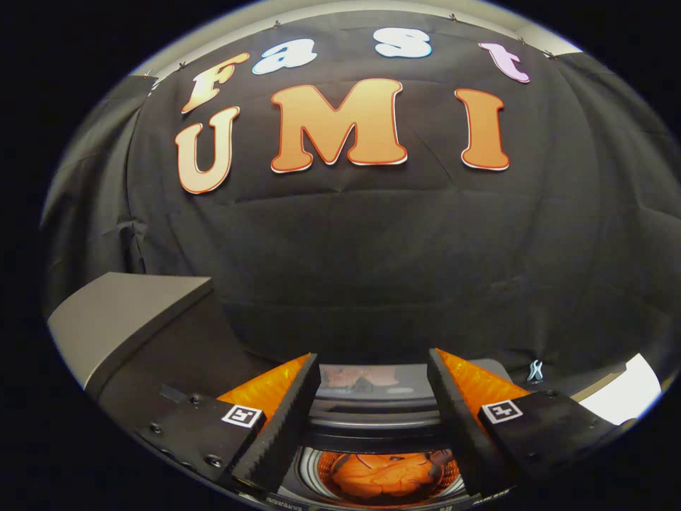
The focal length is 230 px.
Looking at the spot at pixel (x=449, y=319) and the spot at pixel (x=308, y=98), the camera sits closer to the spot at pixel (x=308, y=98).
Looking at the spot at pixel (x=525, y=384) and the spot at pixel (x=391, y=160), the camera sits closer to the spot at pixel (x=391, y=160).
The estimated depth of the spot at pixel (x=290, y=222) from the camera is 65.7 centimetres.
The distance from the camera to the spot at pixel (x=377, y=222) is 61.6 centimetres.
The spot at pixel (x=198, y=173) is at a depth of 64.2 centimetres.
